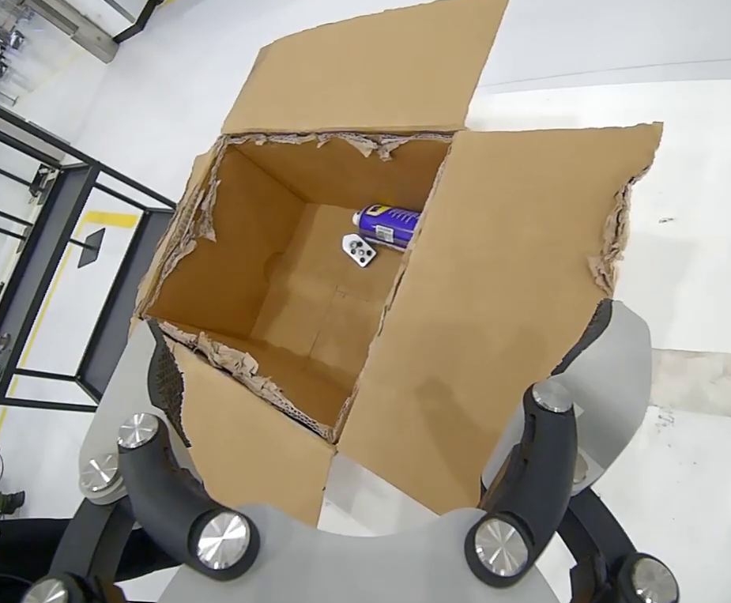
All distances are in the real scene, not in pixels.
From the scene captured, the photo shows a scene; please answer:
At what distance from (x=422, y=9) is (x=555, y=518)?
14.23 inches

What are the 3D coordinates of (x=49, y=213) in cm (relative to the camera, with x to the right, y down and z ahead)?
(-109.4, -29.8, 128.8)

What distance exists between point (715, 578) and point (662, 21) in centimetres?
141.1

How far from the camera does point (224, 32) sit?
2.570m

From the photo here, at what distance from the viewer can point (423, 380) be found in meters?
0.225

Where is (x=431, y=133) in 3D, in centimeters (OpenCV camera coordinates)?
(4.5, -12.3, 27.4)

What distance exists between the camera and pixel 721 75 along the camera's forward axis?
34.19 inches

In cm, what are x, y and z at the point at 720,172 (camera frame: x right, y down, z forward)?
(30.6, -11.0, 29.9)

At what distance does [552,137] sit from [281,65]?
0.994ft

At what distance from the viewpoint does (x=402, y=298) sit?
0.810 ft

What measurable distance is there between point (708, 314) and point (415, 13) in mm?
341

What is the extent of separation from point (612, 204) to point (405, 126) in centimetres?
16.2

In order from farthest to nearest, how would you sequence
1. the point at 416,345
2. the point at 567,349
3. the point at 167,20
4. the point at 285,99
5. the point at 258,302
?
the point at 167,20 > the point at 258,302 > the point at 285,99 > the point at 416,345 > the point at 567,349

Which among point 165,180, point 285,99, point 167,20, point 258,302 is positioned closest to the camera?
point 285,99

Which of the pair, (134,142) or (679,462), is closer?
(679,462)

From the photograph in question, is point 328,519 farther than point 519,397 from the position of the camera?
Yes

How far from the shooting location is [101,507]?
7.6 cm

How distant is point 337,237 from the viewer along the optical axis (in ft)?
1.650

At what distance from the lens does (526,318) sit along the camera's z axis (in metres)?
0.201

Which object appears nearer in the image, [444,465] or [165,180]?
[444,465]

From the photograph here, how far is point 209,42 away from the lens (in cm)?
266.4

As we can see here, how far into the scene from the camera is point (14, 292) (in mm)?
1232

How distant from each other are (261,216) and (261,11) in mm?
2648
